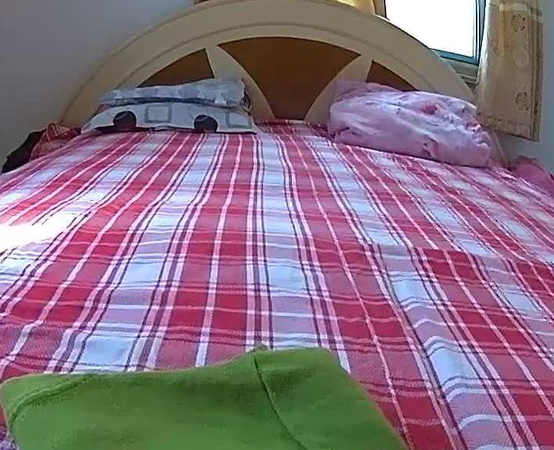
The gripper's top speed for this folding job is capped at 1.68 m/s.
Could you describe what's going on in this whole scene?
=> A bed with a checked cover fills most of the view, with a folded cloth lying at the near end. Pillows and a bundle of bedding rest by an arched headboard. Light comes in from a curtained window at the upper right.
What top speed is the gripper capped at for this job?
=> The gripper's top speed is capped at 1.68 m/s.
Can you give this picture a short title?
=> A Sunlit Bedroom
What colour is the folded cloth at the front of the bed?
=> Green
Compare the depth of the red plaid bed at x=243, y=256 and the patterned pillow at x=177, y=108. Which is farther?
=> The patterned pillow is farther.
